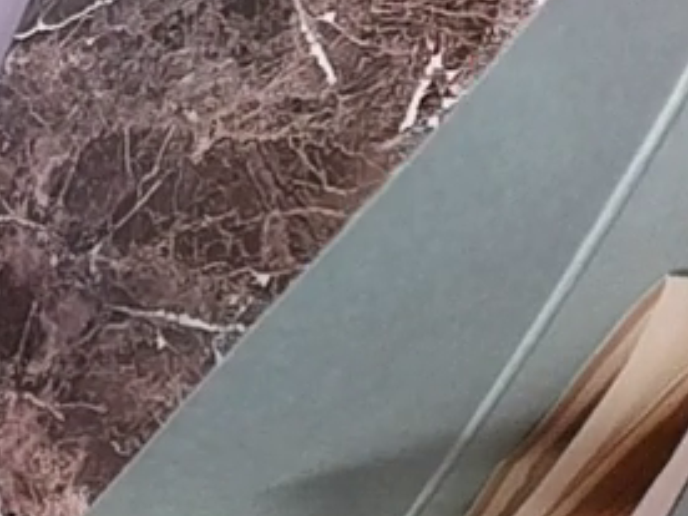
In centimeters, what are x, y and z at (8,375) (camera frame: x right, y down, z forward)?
(-21.0, 7.7, 50.9)

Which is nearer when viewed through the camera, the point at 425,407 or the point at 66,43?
the point at 425,407

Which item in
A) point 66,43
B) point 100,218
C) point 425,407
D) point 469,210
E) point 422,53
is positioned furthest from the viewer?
point 66,43

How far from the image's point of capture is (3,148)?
1.961ft

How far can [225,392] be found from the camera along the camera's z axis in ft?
0.31

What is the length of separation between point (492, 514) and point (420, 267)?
56 mm

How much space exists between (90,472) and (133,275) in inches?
4.36

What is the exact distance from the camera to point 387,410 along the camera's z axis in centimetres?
10.4

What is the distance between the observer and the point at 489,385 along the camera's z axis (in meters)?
0.10

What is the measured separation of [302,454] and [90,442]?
0.37 metres

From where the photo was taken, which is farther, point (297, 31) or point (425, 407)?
point (297, 31)

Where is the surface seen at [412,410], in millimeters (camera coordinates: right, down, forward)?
(9, 19, 105)

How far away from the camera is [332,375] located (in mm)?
97

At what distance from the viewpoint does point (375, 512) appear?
12.1 cm

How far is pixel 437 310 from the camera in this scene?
9.4 cm

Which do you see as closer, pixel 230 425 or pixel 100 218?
pixel 230 425

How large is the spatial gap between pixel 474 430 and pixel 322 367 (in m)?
0.03

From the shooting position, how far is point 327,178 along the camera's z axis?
0.40m

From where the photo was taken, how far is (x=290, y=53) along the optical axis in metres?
0.44

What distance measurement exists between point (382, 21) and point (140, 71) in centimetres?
18.5

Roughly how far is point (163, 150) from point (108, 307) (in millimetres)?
95

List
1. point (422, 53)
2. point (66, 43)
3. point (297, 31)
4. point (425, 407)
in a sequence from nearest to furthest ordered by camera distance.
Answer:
point (425, 407), point (422, 53), point (297, 31), point (66, 43)

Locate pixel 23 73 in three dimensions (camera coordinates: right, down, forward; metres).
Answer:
(-0.248, -0.139, 0.616)
